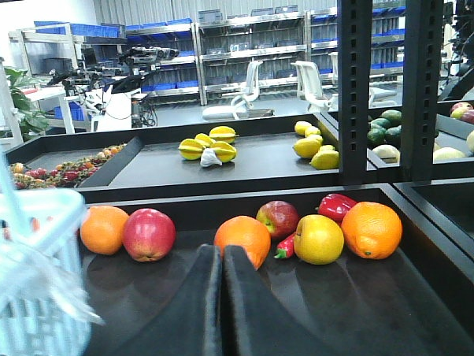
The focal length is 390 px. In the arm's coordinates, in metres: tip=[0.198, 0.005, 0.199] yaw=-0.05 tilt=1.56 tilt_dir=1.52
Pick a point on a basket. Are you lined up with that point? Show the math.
Basket: pixel (17, 260)
Where the gripper would land if it went straight down: below the picture
Offset right in the picture ≈ -0.166 m
Offset up in the picture ≈ 0.161 m
Picture right, in the arm's axes = (cos(yaw), sin(yaw)) = (cos(-0.05), sin(-0.05)) = (0.999, -0.050)
Picture up, in the arm's axes = (-sin(yaw), cos(yaw)) = (0.050, 0.999)
Move = offset right × picture right + offset up × picture up = -0.166 × (0.999, -0.050) + 0.161 × (0.050, 0.999) = (-0.158, 0.169) m
Target = tip + move = (0.198, 0.005) + (-0.158, 0.169) = (0.040, 0.174) m
Length of the move = √((-0.158)² + 0.169²) = 0.231 m
Lined up (within 0.02 m)? 0.231 ≥ 0.02, so no
